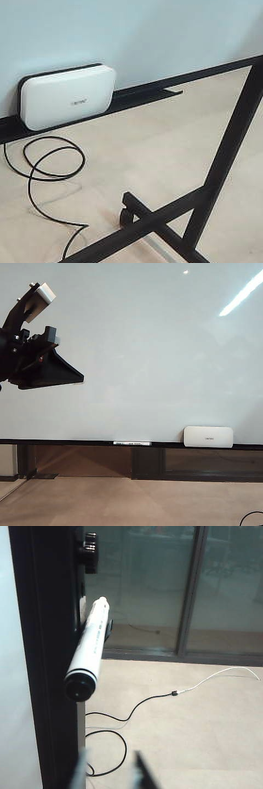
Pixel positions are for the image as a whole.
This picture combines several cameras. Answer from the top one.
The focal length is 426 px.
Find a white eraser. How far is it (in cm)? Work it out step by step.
Location: (67, 96)
Opposite edges: (63, 69), (72, 121)
Apparent size = √((72 − 63)² + (121 − 69)²) = 53 px
Physical size ≈ 6.2 cm
Distance = focal length × physical size / apparent size = 426 × 6.2 / 53 = 49.8 cm
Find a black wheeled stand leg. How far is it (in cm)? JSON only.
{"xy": [187, 253], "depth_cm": 119.4}
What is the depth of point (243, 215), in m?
1.517
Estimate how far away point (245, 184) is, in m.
1.666
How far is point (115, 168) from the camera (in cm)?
159.7
